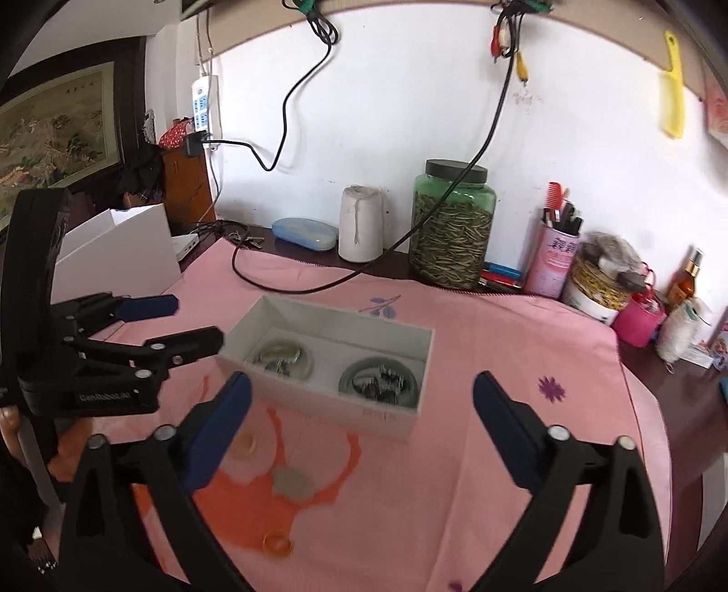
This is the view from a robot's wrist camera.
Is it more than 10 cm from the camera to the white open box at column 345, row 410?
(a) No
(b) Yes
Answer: (b) Yes
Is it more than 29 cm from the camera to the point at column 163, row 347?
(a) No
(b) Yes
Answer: (a) No
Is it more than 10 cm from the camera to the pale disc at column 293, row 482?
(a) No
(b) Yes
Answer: (b) Yes
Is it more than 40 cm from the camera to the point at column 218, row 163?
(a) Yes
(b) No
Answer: (a) Yes
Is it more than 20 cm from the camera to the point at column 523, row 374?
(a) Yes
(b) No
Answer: (a) Yes
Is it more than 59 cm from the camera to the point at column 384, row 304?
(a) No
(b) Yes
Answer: (a) No
